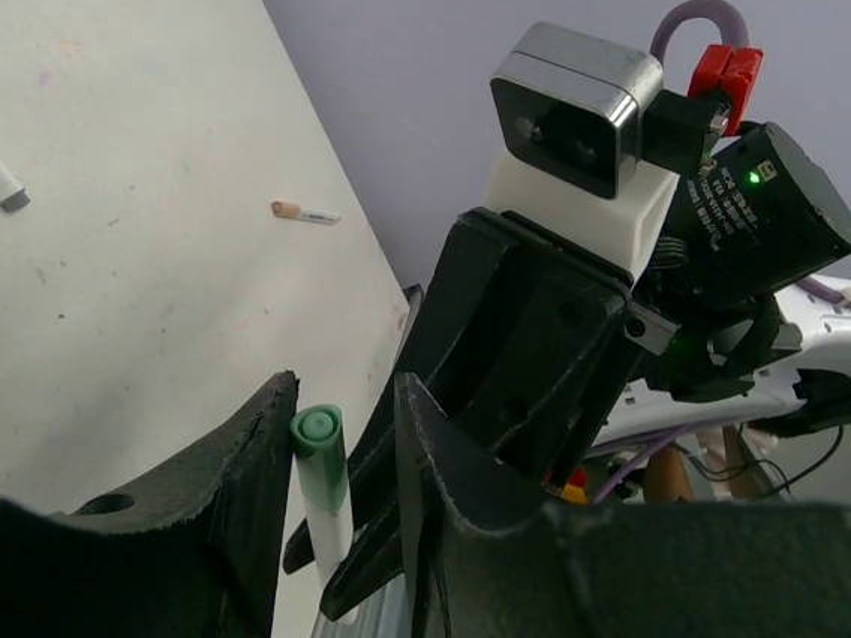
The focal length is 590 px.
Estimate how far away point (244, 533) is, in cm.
8.1
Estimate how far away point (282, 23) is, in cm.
68.4
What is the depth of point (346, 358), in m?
0.54
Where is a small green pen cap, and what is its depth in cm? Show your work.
Pixel: (316, 427)
Edge pixels: (297, 461), (345, 456)
Apparent size = √((345 − 297)² + (461 − 456)²) = 48 px
Physical size ≈ 1.1 cm
Distance = focal length × physical size ÷ apparent size = 590 × 1.1 ÷ 48 = 13.5 cm
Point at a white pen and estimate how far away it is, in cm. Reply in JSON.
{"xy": [9, 189], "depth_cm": 25.7}
